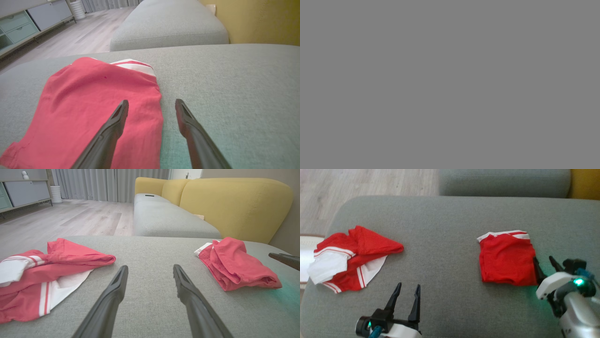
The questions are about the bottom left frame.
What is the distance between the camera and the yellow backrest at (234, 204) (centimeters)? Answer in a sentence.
The range from the camera to the yellow backrest at (234, 204) is 72.8 centimeters.
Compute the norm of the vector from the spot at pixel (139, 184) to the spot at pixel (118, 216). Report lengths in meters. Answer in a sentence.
The spot at pixel (118, 216) lies at a distance from the spot at pixel (139, 184) of about 1.092 meters.
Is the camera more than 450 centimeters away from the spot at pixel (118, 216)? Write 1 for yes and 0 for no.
0
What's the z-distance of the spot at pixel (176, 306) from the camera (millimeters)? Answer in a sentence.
From the viewpoint of this photo, the spot at pixel (176, 306) is 213 millimeters away.
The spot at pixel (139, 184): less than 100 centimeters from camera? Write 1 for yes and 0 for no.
0
